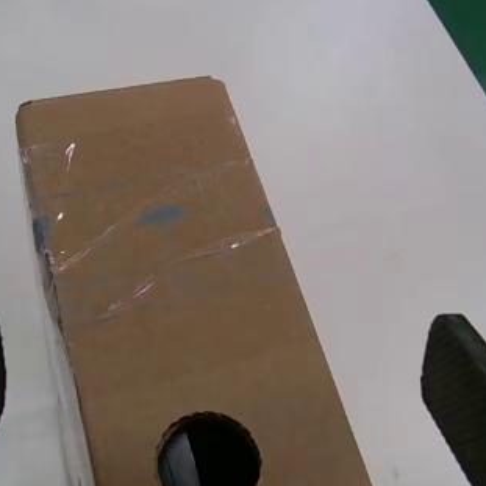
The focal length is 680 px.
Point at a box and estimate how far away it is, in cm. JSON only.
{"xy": [197, 360], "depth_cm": 13.3}
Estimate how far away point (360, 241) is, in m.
0.427
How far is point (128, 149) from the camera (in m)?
0.152
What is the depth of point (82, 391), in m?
0.129
